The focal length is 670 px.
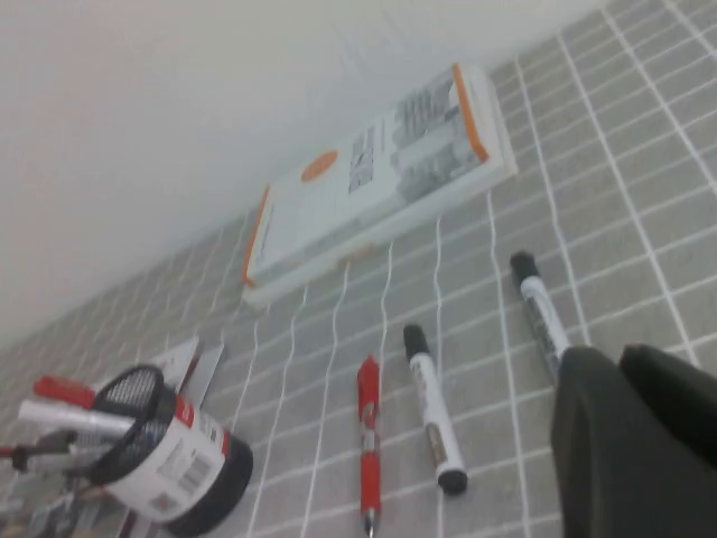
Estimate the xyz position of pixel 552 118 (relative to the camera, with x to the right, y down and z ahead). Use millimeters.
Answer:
(173, -135, 581)

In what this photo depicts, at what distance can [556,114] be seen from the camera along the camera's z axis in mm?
580

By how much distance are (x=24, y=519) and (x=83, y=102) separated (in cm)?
48.5

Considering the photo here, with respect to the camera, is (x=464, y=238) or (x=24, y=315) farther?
(x=24, y=315)

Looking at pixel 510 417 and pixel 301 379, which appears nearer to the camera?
pixel 510 417

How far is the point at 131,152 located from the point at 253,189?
16.0cm

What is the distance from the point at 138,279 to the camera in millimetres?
955

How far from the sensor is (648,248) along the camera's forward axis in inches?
15.89

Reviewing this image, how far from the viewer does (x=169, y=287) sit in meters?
0.857

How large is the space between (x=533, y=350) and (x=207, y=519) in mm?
245

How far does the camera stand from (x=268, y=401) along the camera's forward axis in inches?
21.09

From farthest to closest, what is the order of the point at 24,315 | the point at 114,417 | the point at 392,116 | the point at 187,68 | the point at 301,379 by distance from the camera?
the point at 24,315 → the point at 187,68 → the point at 392,116 → the point at 301,379 → the point at 114,417

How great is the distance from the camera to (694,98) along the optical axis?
482mm

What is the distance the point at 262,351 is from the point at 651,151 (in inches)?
13.67

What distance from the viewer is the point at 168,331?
75.8 centimetres

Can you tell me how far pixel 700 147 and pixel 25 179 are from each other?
819 millimetres

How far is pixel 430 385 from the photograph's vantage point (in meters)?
0.417

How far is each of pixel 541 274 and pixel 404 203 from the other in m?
0.173

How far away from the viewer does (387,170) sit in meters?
0.606

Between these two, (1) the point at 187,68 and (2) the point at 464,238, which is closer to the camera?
(2) the point at 464,238

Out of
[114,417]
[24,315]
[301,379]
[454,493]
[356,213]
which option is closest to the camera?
[454,493]

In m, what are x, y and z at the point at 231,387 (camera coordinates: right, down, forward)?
(-0.102, 0.096, 0.587)

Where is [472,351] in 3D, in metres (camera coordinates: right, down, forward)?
(0.078, 0.048, 0.432)
